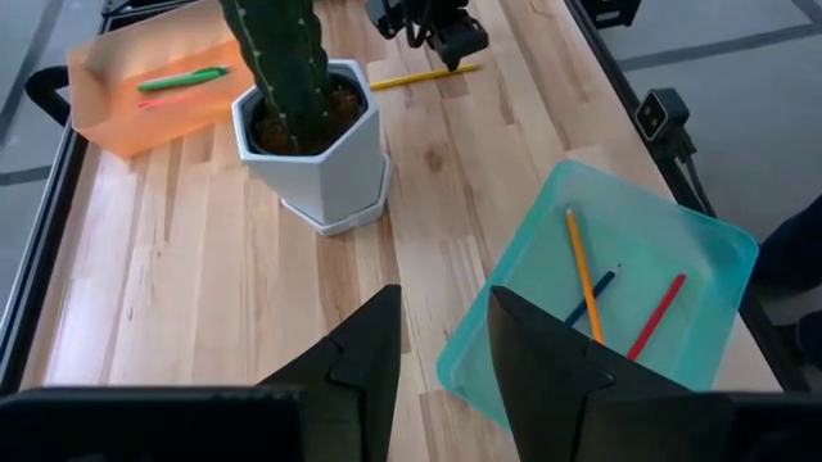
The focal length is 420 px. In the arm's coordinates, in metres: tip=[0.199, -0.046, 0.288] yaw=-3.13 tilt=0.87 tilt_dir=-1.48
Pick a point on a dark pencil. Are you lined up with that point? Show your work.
Dark pencil: pixel (604, 282)
Going straight down, the gripper lands at: (461, 424)
Offset right in the image ≈ 0.152 m
Offset up in the image ≈ 0.127 m
Image right, in the arm's axes = (cos(yaw), sin(yaw)) = (cos(-3.13), sin(-3.13)) = (-1.000, -0.012)
Image up, in the arm's axes = (-sin(yaw), cos(yaw)) = (0.012, -1.000)
Move = offset right × image right + offset up × image up = 0.152 × (-1.000, -0.012) + 0.127 × (0.012, -1.000) = (-0.150, -0.129) m
New position = tip + move = (0.199, -0.046) + (-0.150, -0.129) = (0.049, -0.175) m
Distance to move = √((-0.150)² + (-0.129)²) = 0.198 m
Lined up (within 0.02 m)? 0.198 ≥ 0.02, so no
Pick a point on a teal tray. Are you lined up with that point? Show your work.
Teal tray: pixel (644, 232)
Going straight down, the gripper lands at: (461, 424)
Offset right in the image ≈ 0.202 m
Offset up in the image ≈ 0.179 m
Image right, in the arm's axes = (cos(yaw), sin(yaw)) = (cos(-3.13), sin(-3.13)) = (-1.000, -0.012)
Image up, in the arm's axes = (-sin(yaw), cos(yaw)) = (0.012, -1.000)
Move = offset right × image right + offset up × image up = 0.202 × (-1.000, -0.012) + 0.179 × (0.012, -1.000) = (-0.200, -0.181) m
New position = tip + move = (0.199, -0.046) + (-0.200, -0.181) = (-0.001, -0.227) m
Distance to move = √((-0.200)² + (-0.181)²) = 0.270 m
Lined up (within 0.02 m)? 0.270 ≥ 0.02, so no
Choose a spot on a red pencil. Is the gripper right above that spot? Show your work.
Red pencil: pixel (665, 300)
Going straight down, the gripper lands at: (461, 424)
Offset right in the image ≈ 0.207 m
Offset up in the image ≈ 0.107 m
Image right, in the arm's axes = (cos(yaw), sin(yaw)) = (cos(-3.13), sin(-3.13)) = (-1.000, -0.012)
Image up, in the arm's axes = (-sin(yaw), cos(yaw)) = (0.012, -1.000)
Move = offset right × image right + offset up × image up = 0.207 × (-1.000, -0.012) + 0.107 × (0.012, -1.000) = (-0.206, -0.109) m
New position = tip + move = (0.199, -0.046) + (-0.206, -0.109) = (-0.007, -0.155) m
Distance to move = √((-0.206)² + (-0.109)²) = 0.233 m
Lined up (within 0.02 m)? 0.233 ≥ 0.02, so no
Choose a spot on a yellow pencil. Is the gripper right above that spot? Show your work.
Yellow pencil: pixel (569, 213)
Going straight down, the gripper lands at: (461, 424)
Offset right in the image ≈ 0.133 m
Offset up in the image ≈ 0.211 m
Image right, in the arm's axes = (cos(yaw), sin(yaw)) = (cos(-3.13), sin(-3.13)) = (-1.000, -0.012)
Image up, in the arm's axes = (-sin(yaw), cos(yaw)) = (0.012, -1.000)
Move = offset right × image right + offset up × image up = 0.133 × (-1.000, -0.012) + 0.211 × (0.012, -1.000) = (-0.130, -0.213) m
New position = tip + move = (0.199, -0.046) + (-0.130, -0.213) = (0.069, -0.259) m
Distance to move = √((-0.130)² + (-0.213)²) = 0.250 m
Lined up (within 0.02 m)? 0.250 ≥ 0.02, so no
